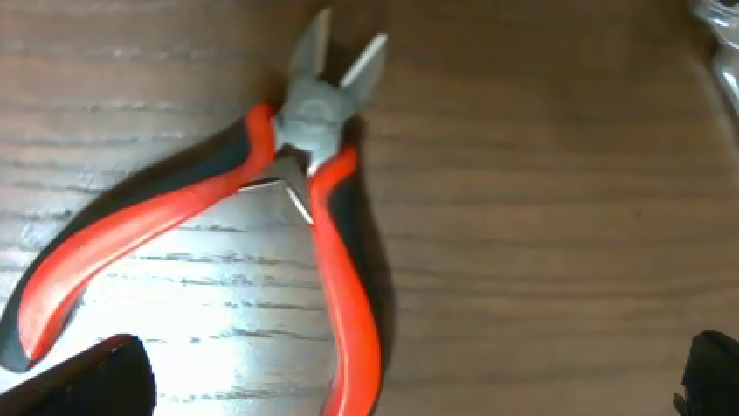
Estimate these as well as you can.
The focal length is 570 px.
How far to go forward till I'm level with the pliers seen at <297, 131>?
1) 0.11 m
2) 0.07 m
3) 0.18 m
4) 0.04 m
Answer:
4)
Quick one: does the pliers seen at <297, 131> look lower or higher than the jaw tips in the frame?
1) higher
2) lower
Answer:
1)
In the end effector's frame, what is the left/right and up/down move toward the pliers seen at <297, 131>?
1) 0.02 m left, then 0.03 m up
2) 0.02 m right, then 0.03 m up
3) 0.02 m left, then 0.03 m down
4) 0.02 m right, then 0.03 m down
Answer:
1)
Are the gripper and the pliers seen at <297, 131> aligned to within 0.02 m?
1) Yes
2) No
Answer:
2)
